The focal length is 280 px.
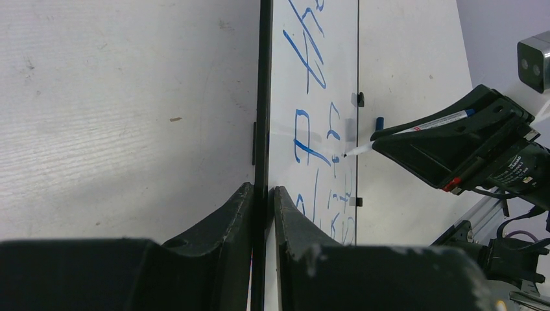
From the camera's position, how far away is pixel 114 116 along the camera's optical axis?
266 mm

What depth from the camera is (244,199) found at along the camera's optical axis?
117 mm

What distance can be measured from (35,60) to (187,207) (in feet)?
0.611

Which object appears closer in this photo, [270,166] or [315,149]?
[270,166]

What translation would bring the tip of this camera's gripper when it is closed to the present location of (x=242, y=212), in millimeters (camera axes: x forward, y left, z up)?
(-47, 6, -3)

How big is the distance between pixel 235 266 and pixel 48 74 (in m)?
0.263

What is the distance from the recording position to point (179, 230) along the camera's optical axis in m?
0.294

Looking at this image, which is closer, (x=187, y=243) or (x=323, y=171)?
(x=187, y=243)

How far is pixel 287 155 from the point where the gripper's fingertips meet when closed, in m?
0.027

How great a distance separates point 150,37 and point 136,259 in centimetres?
30.9

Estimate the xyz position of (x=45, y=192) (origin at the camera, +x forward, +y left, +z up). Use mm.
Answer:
(236, 194, -29)

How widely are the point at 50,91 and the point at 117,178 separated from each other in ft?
0.303

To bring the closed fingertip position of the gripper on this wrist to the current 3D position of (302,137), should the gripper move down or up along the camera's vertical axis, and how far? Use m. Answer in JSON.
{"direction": "up", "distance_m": 0.032}

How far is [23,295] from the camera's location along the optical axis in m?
0.030

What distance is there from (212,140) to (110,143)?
0.101 m

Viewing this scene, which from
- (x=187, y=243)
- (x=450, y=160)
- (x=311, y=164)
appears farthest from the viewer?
(x=450, y=160)

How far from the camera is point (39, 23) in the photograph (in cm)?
23.8

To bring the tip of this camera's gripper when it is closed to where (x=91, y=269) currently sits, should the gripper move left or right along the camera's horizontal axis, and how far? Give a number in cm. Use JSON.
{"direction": "left", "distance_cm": 1.6}

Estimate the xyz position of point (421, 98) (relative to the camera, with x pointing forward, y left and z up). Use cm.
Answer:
(54.9, -29.3, 12.0)

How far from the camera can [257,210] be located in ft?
0.431

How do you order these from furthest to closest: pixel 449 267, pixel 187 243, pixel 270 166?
pixel 270 166 > pixel 187 243 > pixel 449 267

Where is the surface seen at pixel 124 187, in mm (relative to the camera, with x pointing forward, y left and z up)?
(268, 143, -28)

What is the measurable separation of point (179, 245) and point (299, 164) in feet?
0.401

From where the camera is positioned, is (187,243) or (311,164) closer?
(187,243)

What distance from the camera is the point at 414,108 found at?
0.533 meters

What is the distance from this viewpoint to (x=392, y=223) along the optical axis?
485mm

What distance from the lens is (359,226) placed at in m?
0.440
